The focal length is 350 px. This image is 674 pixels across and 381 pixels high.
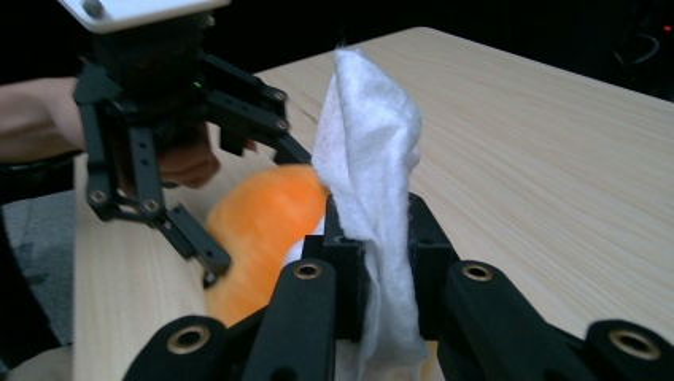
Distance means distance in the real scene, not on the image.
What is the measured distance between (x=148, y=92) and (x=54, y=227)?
1.490 meters

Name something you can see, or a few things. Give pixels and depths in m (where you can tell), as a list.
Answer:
- wipe (369,135): 0.084 m
- plush toy (263,221)

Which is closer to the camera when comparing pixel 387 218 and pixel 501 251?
pixel 387 218

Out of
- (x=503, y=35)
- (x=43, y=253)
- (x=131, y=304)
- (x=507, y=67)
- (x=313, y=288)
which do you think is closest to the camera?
(x=313, y=288)

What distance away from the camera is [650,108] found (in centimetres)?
38.0

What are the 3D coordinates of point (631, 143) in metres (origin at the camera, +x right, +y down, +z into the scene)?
(0.289, -0.046, 0.335)

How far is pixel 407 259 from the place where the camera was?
78 mm

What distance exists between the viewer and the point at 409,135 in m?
0.084

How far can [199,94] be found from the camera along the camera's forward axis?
197 mm

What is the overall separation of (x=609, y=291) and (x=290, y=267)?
24.4 cm

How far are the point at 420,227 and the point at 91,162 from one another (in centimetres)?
15.9

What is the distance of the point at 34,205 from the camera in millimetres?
1416

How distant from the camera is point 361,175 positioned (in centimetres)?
8.4

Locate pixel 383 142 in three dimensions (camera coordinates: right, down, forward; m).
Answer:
(0.012, -0.012, 0.084)

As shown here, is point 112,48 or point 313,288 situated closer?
point 313,288

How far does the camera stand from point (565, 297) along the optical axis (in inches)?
8.66

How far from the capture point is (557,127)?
0.366 m

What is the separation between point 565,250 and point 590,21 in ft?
4.545
